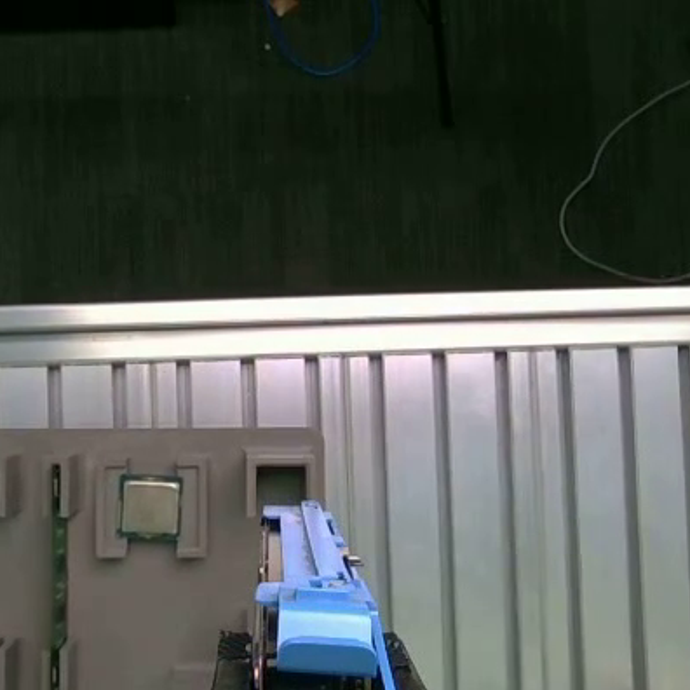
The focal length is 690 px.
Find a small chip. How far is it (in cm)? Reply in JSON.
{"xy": [147, 497], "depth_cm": 40.2}
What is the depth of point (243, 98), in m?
1.262
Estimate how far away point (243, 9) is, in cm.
126.8
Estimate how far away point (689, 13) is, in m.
1.317
